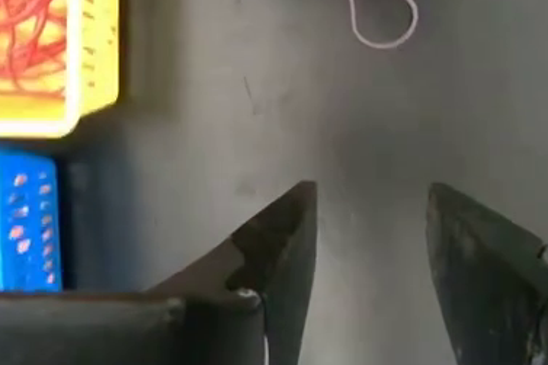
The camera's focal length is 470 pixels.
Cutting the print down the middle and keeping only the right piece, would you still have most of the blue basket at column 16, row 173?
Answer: no
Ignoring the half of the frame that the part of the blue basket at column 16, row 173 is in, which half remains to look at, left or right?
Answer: right
